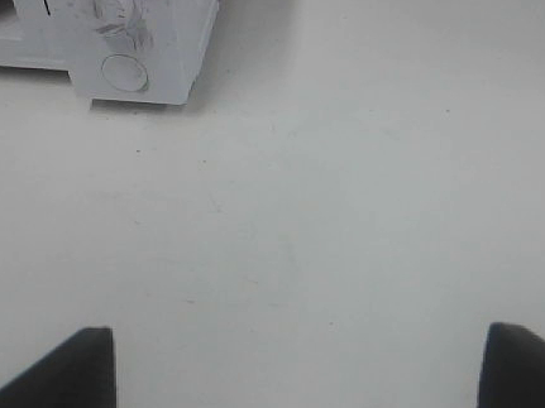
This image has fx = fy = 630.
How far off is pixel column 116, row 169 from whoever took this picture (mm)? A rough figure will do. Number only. 504
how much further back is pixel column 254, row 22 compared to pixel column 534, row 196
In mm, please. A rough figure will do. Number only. 165
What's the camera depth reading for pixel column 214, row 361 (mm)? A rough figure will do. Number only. 390
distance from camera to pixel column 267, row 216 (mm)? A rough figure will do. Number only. 469
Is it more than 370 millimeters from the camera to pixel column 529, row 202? Yes
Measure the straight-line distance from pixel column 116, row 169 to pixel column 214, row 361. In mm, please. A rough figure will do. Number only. 189
